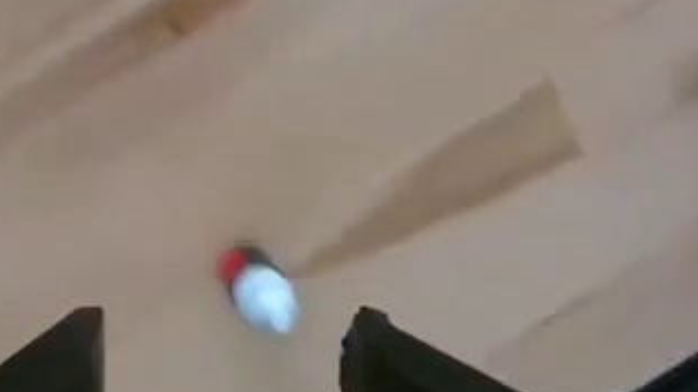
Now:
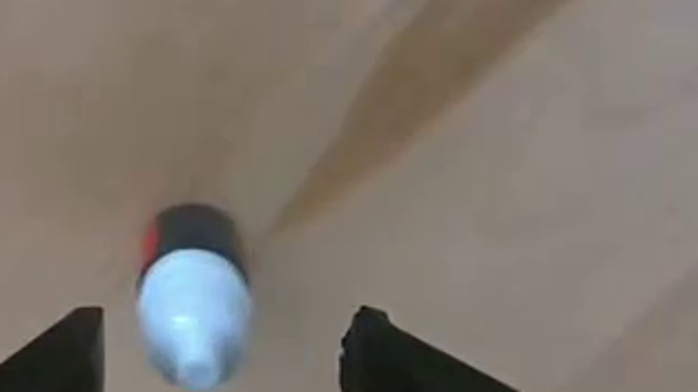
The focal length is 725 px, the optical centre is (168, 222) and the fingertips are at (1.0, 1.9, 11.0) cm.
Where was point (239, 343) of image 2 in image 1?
[288, 331]
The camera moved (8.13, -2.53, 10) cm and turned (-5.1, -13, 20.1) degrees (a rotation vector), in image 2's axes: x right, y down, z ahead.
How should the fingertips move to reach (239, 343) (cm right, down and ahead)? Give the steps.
Same point in image 1: (288, 331)
Lens distortion: small
With the camera's turn undone = (288, 331) rotated by (5.1, 13, -20.1) degrees = (484, 191)
Shift in x = 484 - 239 = 245 px
Pixels from centre = 484 - 168 = 316 px
Depth = (focal length * move right - pixels from centre * move ahead) / shift = (725 * 8.13 - 316 * 10) / 245 = (5894.25 - 3160) / 245 = 2734.25 / 245 = 11.2 cm
Right of the camera = (x - centre x) * depth / focal length = (239 - 168) * 11.2 / 725 = 1.1 cm
Down from the camera = (y - centre y) * depth / focal length = (343 - 222) * 11.2 / 725 = 1.9 cm
Offset = (right, down, depth) - fingertips = (1.1, 1.9, 11.2) - (1.0, 1.9, 11.0) = (0.1, 0.0, 0.2) cm
Would the fingertips close on that exact spot? yes
